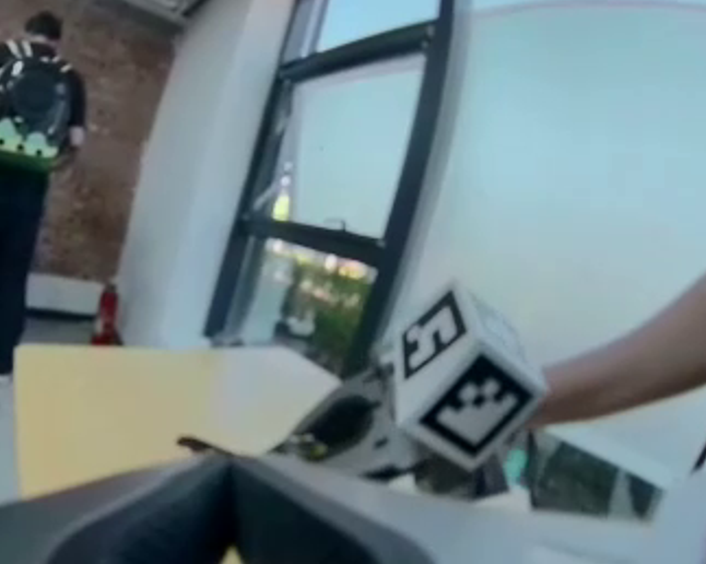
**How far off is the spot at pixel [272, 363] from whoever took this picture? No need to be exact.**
70 cm

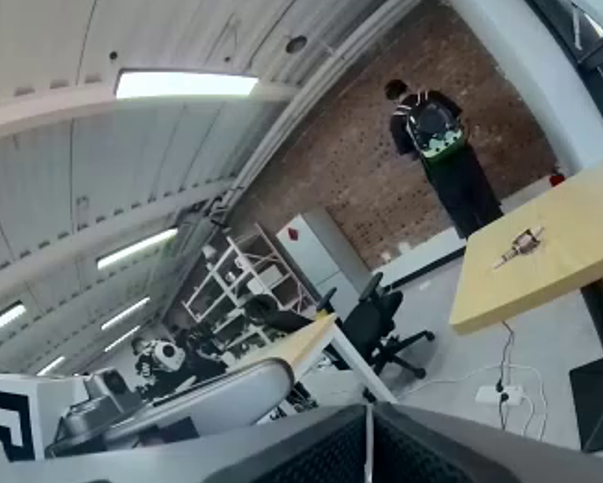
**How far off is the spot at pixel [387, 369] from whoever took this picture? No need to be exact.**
187 cm

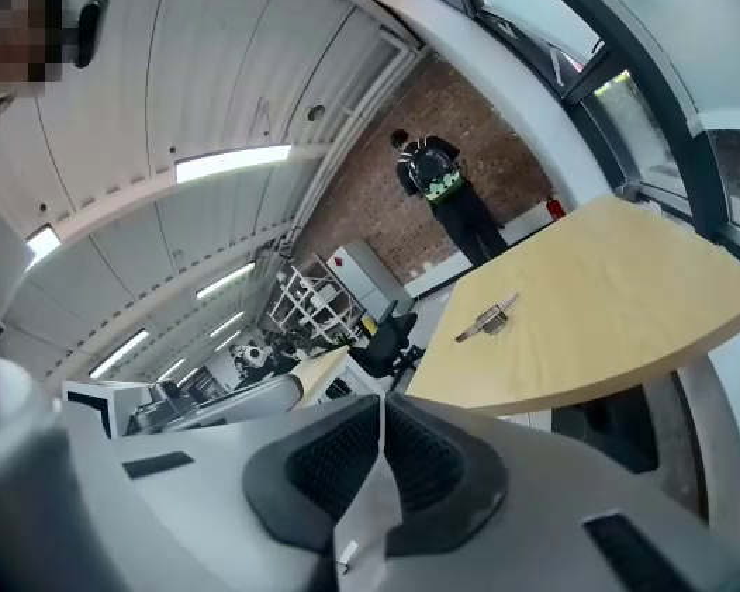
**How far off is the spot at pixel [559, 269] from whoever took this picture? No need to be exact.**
37 cm

